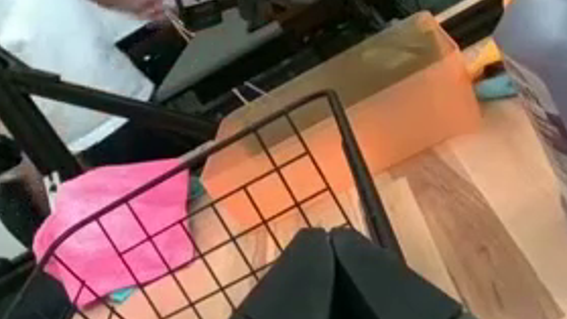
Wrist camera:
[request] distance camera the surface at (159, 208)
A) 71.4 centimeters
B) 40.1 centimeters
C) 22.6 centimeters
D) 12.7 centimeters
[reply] A) 71.4 centimeters
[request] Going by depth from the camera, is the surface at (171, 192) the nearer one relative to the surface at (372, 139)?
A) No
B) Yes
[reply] A) No
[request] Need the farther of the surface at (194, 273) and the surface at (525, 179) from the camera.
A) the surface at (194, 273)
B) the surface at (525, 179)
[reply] A) the surface at (194, 273)
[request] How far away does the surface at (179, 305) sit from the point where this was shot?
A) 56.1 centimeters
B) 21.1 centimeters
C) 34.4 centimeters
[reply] A) 56.1 centimeters
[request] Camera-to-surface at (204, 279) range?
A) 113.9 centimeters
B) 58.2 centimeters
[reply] B) 58.2 centimeters
